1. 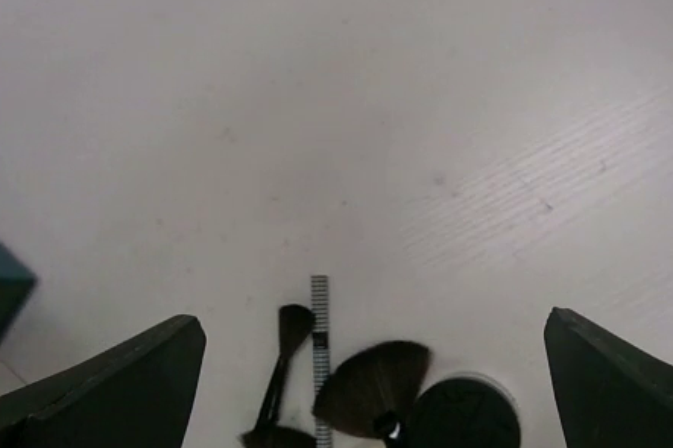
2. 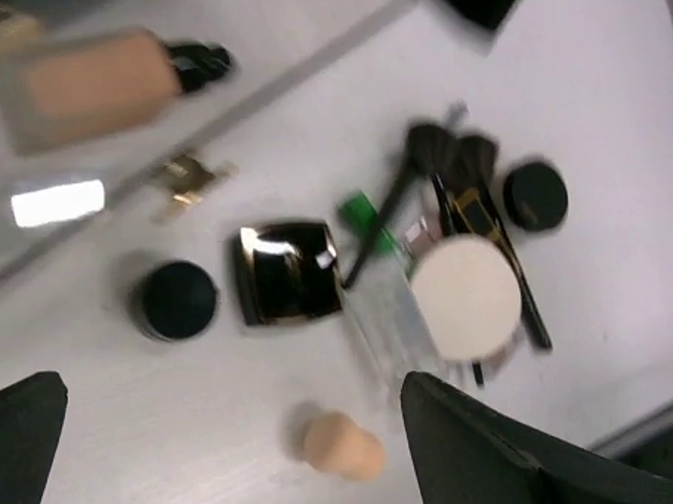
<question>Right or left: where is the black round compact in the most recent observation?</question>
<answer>left</answer>
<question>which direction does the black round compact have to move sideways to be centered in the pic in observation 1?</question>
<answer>left</answer>
